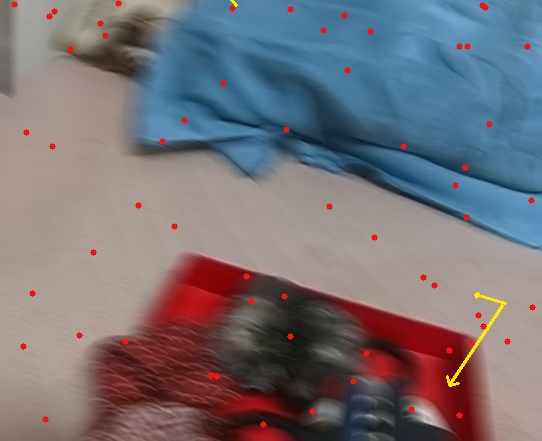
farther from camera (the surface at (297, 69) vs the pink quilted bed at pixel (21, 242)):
The surface at (297, 69)
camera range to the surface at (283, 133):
57.3 cm
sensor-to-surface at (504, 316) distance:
39.3 cm
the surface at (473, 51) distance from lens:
53.7 cm
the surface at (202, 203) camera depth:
46.1 cm
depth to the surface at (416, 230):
49.1 cm
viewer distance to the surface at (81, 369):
27.5 cm
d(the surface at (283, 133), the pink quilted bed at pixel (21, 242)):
34.9 cm
